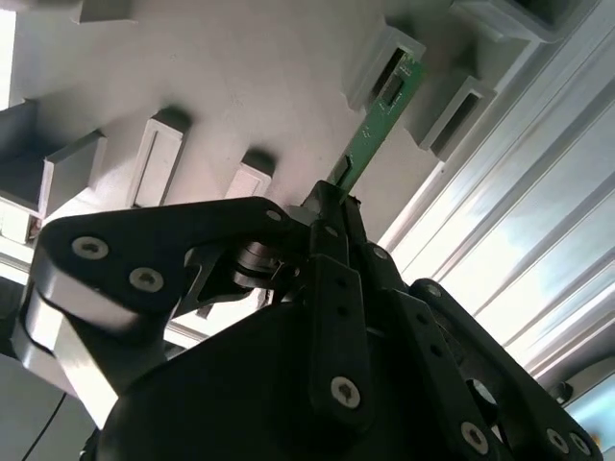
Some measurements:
Judging by eye, the point at (534, 80) is 0.179 m from the camera.
The distance from the camera to the ram stick located at (375, 126) is 0.159 m.
In this photo, of the point at (232, 346) and the point at (266, 233), the more distant one is the point at (266, 233).
From the lens, the point at (560, 254) is about 0.229 m away.
From where the picture was taken, the point at (208, 298) is about 0.106 m away.
Along the camera's viewing axis, the point at (412, 320) is 0.092 m out.
From the lens, the point at (26, 101) is about 0.187 m away.
Going straight from the point at (412, 320) to the point at (266, 233) covers 0.046 m.
